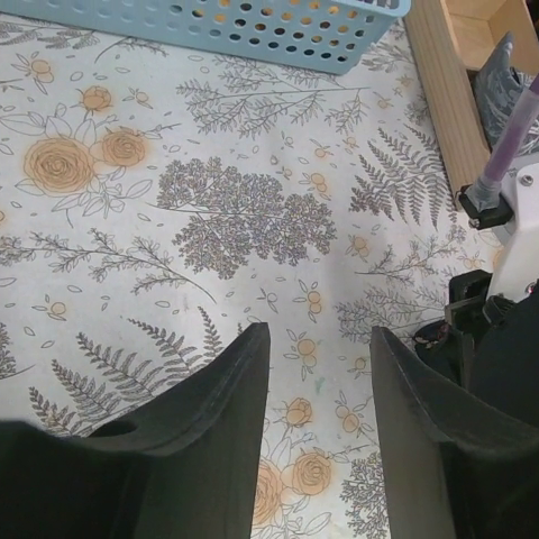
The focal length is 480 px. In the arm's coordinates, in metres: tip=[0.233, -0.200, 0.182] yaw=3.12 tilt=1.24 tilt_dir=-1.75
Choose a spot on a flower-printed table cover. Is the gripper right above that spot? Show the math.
Flower-printed table cover: at (126, 195)
Going straight down, the gripper lands at: (211, 388)
Error right in the image ≈ -0.066 m
Error up in the image ≈ 0.121 m
Image right, in the arm's axes = (cos(yaw), sin(yaw)) = (cos(3.12), sin(3.12)) = (-1.000, 0.022)
Image up, in the arm's axes = (-sin(yaw), cos(yaw)) = (-0.022, -1.000)
Move = error right · image right + error up · image up = -0.066 · (-1.000, 0.022) + 0.121 · (-0.022, -1.000) = (0.063, -0.122) m
New position = tip + move = (0.233, -0.200) + (0.063, -0.122) = (0.296, -0.322) m
Distance to move = √(0.063² + (-0.122)²) = 0.137 m
Lined up (within 0.02 m)? 0.137 ≥ 0.02, so no
